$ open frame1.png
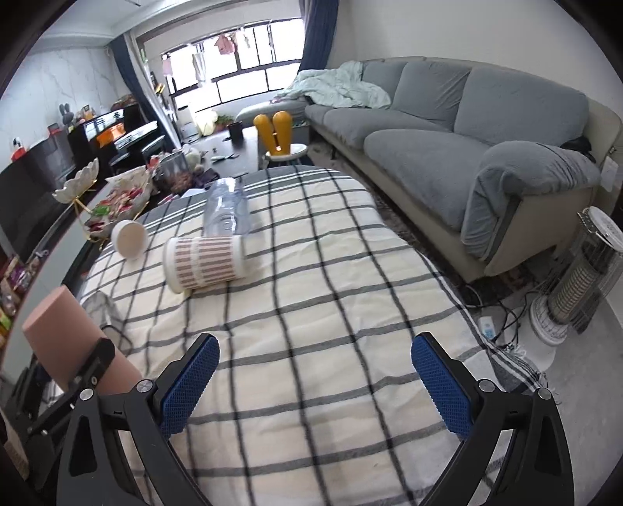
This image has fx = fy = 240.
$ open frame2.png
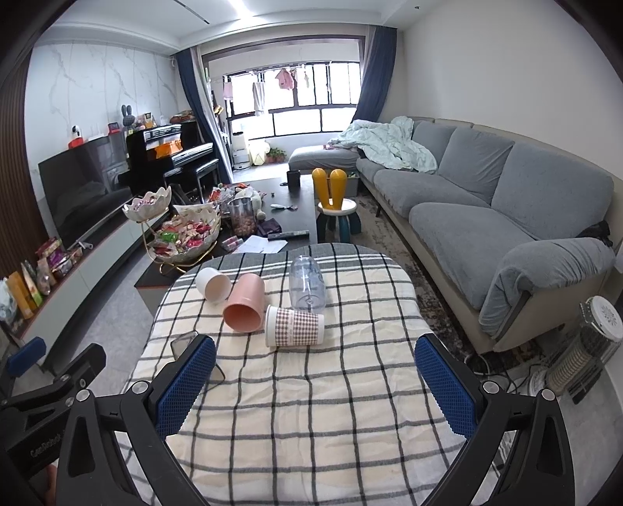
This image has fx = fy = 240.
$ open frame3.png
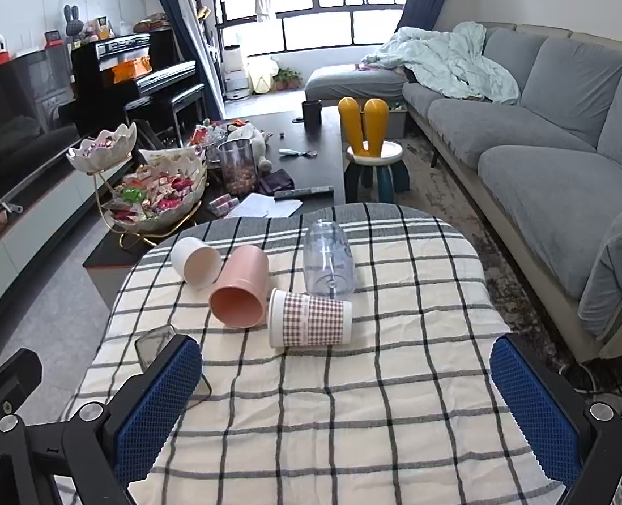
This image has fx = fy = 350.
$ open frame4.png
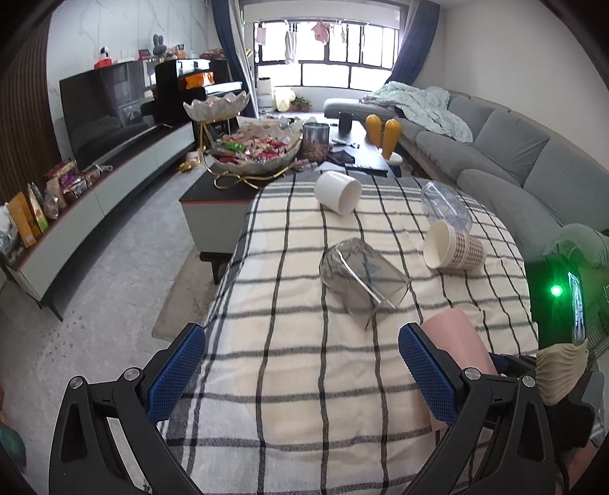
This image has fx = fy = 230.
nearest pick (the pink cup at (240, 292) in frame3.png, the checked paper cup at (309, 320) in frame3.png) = The checked paper cup
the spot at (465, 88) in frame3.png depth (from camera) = 172.6 cm
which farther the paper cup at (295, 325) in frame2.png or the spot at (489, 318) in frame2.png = The spot at (489, 318) in frame2.png
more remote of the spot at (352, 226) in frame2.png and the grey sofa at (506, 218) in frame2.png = The spot at (352, 226) in frame2.png
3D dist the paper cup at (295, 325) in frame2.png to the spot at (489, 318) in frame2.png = 58.4 cm
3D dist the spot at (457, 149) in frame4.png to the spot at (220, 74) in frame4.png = 311.7 cm
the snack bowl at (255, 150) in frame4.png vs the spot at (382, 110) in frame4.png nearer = The snack bowl at (255, 150) in frame4.png
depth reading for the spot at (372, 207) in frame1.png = 36.0 cm
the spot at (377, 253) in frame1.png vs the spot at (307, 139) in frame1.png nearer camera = The spot at (377, 253) in frame1.png
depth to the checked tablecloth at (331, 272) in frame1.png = 27.6 cm
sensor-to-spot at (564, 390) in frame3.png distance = 6.6 cm
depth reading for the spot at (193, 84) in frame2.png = 230.6 cm
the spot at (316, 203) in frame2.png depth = 150.3 cm
